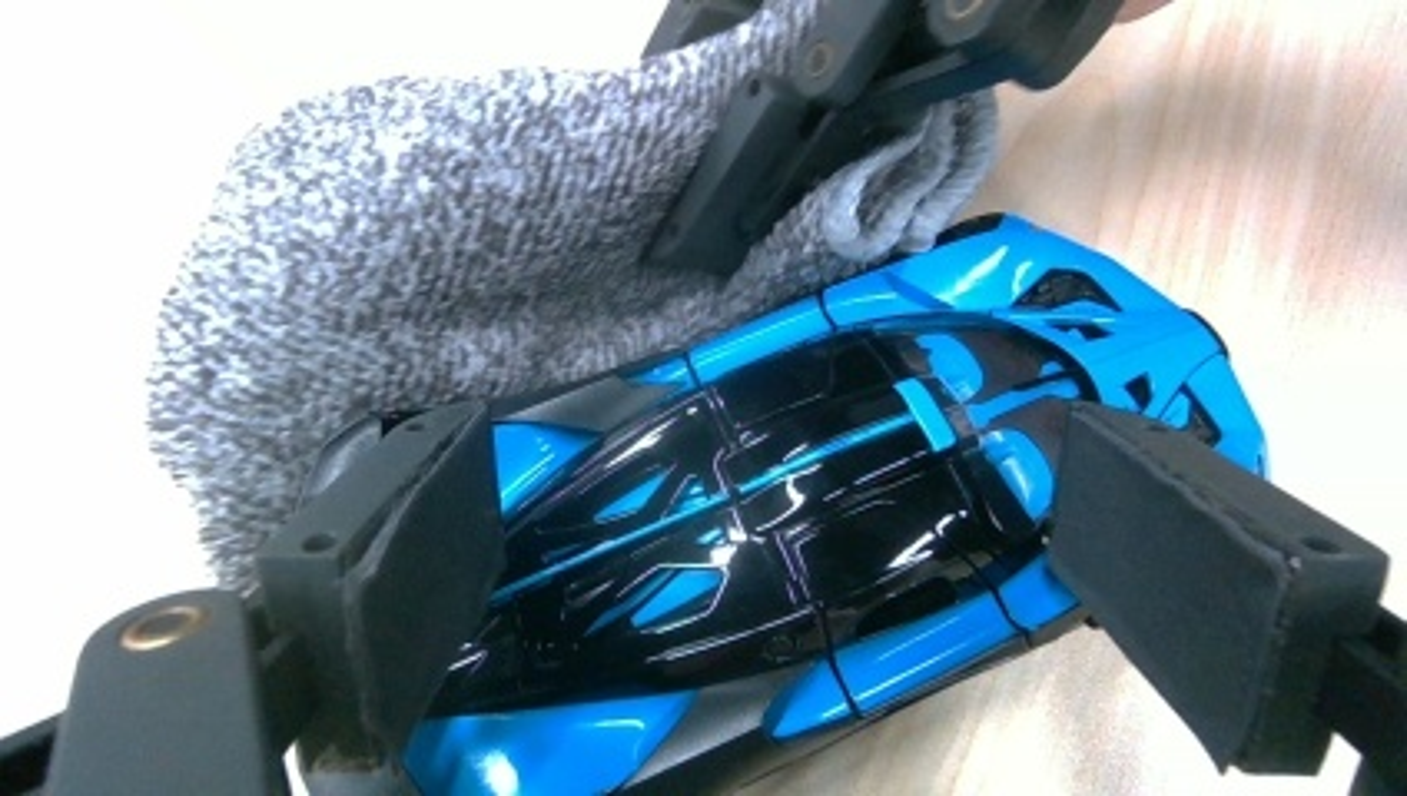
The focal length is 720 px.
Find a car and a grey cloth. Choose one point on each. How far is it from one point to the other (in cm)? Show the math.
Car: at (778, 489), depth ≈ 8.8 cm
Grey cloth: at (413, 273), depth ≈ 10.6 cm
Offset across the image ≈ 6.0 cm
Depth offset = 10.6 - 8.8 = 1.8 cm
Straight-line distance = sqrt(offset across the image^2 + depth offset^2) = sqrt(6.0^2 + 1.8^2) = 6.3 cm
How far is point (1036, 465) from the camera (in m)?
0.094
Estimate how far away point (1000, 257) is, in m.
0.113
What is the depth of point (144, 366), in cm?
15.1
